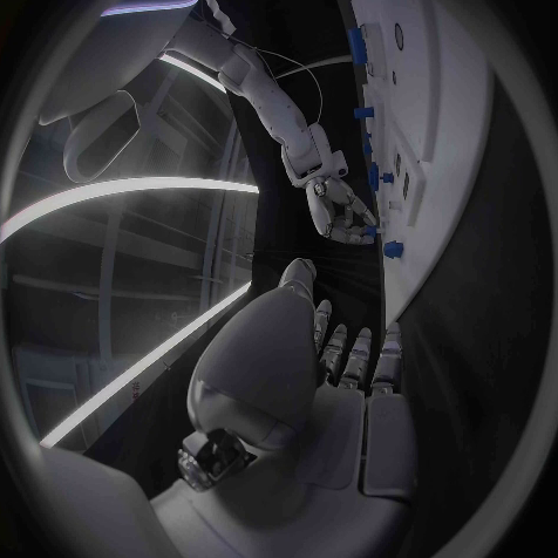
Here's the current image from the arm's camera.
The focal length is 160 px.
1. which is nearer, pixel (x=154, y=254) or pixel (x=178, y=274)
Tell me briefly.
Pixel (x=154, y=254).
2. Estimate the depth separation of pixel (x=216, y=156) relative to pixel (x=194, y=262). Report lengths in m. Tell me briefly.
It's 0.54m deeper.
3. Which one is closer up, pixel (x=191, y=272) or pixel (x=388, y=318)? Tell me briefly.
Pixel (x=388, y=318).
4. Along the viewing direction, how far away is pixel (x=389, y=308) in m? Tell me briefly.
Approximately 0.17m.
